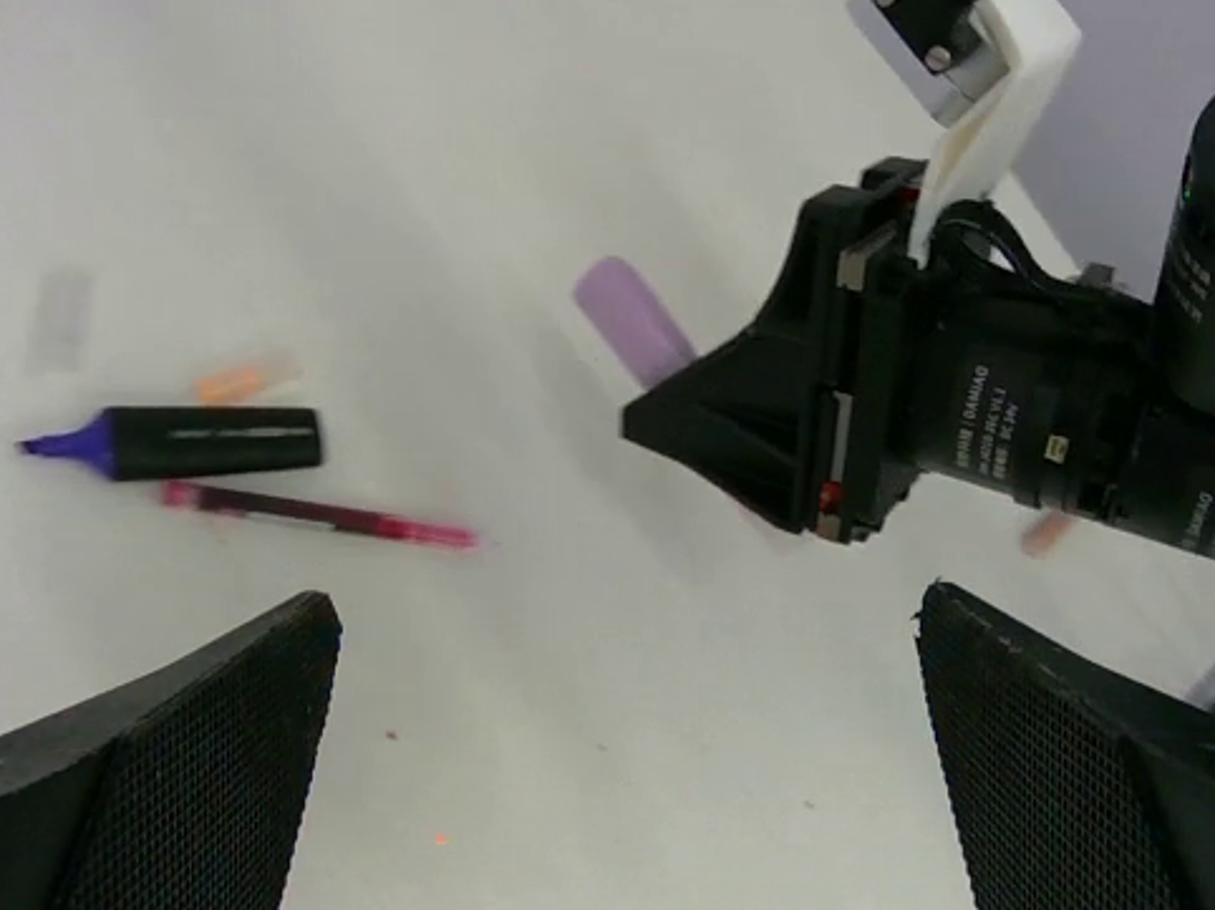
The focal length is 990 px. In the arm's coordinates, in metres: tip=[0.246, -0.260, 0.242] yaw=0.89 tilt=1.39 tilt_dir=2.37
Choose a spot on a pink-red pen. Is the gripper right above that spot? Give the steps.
Pink-red pen: at (195, 495)
Going straight down, the gripper lands at: (332, 827)
Offset right in the picture ≈ -0.065 m
Offset up in the picture ≈ 0.107 m
Picture right, in the arm's axes = (cos(yaw), sin(yaw)) = (cos(0.89), sin(0.89)) = (0.629, 0.777)
Picture up, in the arm's axes = (-sin(yaw), cos(yaw)) = (-0.777, 0.629)
Move = offset right × picture right + offset up × picture up = -0.065 × (0.629, 0.777) + 0.107 × (-0.777, 0.629) = (-0.124, 0.017) m
Target = tip + move = (0.246, -0.260) + (-0.124, 0.017) = (0.122, -0.243) m
Length of the move = √((-0.124)² + 0.017²) = 0.125 m
Lined up (within 0.02 m)? 0.125 ≥ 0.02, so no
